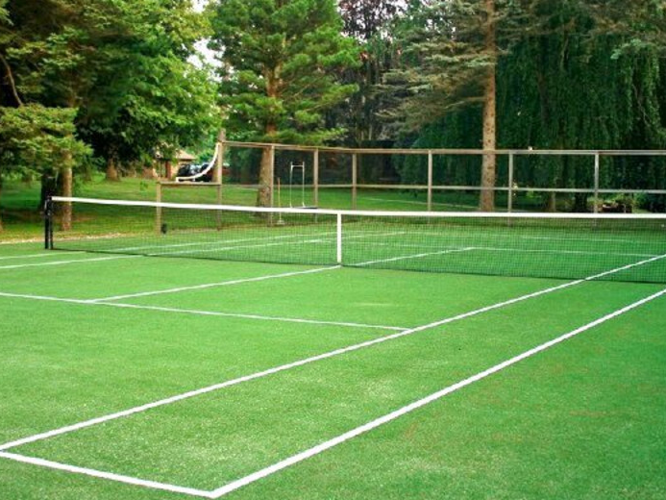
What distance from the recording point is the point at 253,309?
1171 cm

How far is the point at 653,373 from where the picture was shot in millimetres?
8038

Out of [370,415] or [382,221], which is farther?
[382,221]

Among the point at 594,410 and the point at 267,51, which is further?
the point at 267,51

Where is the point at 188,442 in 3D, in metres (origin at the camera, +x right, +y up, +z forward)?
(-0.89, -1.19, 5.94)

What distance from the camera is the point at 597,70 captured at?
33237 mm

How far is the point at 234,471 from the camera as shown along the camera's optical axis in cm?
538

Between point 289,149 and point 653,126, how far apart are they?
12.8 metres

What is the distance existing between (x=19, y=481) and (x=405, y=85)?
4331 centimetres

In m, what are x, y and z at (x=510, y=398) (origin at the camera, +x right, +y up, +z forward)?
(1.31, -1.09, 7.12)

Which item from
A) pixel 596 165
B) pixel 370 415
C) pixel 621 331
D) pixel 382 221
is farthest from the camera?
pixel 382 221

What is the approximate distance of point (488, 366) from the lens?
8.30 m

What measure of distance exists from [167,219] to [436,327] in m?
20.5

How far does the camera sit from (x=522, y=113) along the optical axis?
35486 mm

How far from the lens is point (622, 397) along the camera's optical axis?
717 centimetres

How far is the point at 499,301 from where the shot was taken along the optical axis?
493 inches

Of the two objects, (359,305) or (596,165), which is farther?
(596,165)

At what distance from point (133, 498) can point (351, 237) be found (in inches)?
783

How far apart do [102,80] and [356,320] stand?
18.0 m

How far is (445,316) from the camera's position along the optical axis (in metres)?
11.2

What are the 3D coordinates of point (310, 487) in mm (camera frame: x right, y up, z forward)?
(-117, -1257, 5104)

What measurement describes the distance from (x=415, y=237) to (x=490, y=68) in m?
11.4

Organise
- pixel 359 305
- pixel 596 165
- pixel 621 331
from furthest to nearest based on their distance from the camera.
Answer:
pixel 596 165
pixel 359 305
pixel 621 331
